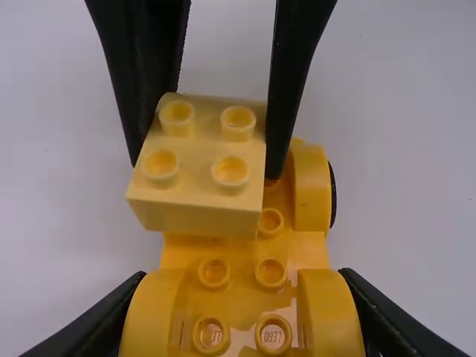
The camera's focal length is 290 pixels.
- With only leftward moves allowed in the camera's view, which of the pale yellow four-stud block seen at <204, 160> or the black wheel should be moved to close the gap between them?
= the black wheel
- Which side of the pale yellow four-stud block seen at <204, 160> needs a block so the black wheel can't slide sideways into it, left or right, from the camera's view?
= right
